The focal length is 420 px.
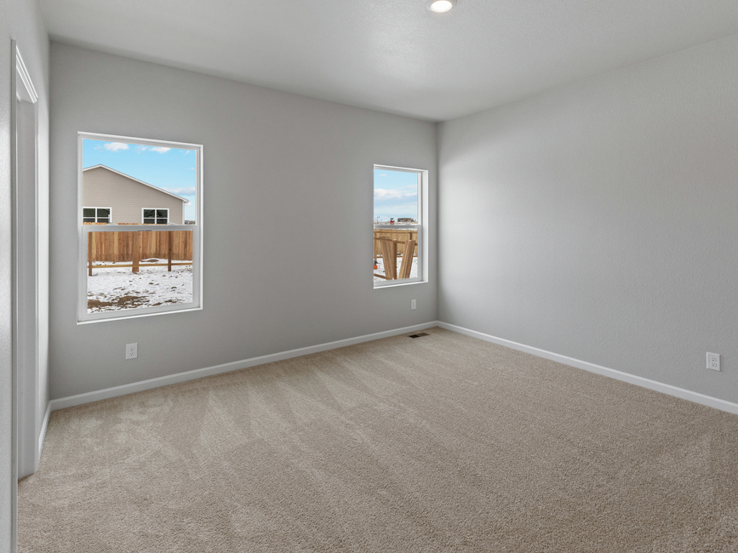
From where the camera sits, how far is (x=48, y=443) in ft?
8.27

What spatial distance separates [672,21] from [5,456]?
13.4 feet

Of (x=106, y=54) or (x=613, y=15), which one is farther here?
(x=106, y=54)

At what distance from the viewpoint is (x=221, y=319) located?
12.3 ft

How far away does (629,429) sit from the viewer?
274cm

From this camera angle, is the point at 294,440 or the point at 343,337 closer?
the point at 294,440

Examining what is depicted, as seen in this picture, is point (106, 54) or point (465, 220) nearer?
point (106, 54)

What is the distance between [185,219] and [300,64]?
1.58 metres

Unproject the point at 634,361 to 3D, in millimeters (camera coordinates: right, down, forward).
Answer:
(2190, 699, 3508)

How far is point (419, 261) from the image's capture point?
534 centimetres

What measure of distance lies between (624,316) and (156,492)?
359 centimetres

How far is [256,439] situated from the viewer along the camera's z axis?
8.55ft

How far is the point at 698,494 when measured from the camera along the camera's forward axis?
2.07 meters

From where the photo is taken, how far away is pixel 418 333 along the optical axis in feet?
16.6

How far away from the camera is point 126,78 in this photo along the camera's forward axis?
3187mm

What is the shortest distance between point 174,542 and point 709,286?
366 cm

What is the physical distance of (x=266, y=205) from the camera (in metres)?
3.93

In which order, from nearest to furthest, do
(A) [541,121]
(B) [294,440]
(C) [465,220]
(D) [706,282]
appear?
1. (B) [294,440]
2. (D) [706,282]
3. (A) [541,121]
4. (C) [465,220]

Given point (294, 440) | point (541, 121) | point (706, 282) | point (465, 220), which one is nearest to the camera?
point (294, 440)

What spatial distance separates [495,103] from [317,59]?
2.04 metres

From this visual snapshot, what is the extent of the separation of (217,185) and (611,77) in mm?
3425

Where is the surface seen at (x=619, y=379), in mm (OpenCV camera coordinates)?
(2118, 868, 3599)

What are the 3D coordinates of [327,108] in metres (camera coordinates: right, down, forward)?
(-0.42, -1.70, 4.29)
